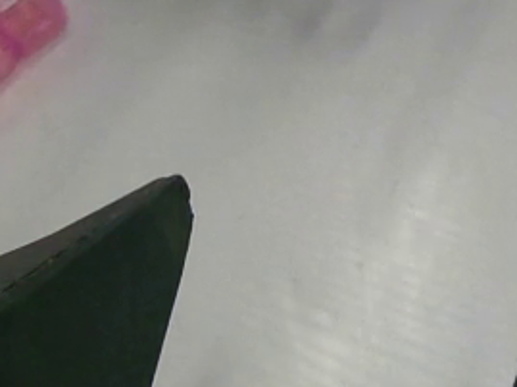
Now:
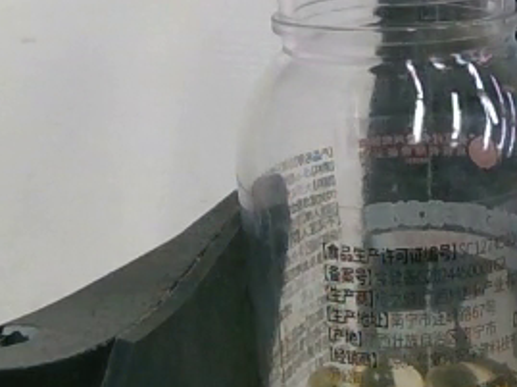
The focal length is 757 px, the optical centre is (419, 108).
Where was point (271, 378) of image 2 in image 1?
moved
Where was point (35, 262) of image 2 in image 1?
[332, 55]
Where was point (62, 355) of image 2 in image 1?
on the gripper
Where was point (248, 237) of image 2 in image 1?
on the gripper
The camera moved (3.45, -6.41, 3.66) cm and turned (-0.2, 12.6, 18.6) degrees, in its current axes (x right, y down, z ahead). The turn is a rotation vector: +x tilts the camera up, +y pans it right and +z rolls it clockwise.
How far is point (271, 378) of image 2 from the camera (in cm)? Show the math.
Match in image 1: it moved, so can't triangulate
Depth ≈ 11.6 cm
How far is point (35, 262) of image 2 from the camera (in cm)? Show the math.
Match in image 1: (332, 55)
Lens distortion: small
Without the rotation = (332, 55) rotated by (0.2, -12.6, -18.6) degrees = (145, 109)
Shift in y = 109 - 262 = -153 px
Pixels from centre = 109 - 108 = 1 px
Depth = (focal length · move down - pixels from centre · move ahead) / shift = (757 · (-6.41) - 1 · 3.66) / (-153) = (-4852.37 - 3.66) / (-153) = -4856.03 / (-153) = 31.7 cm
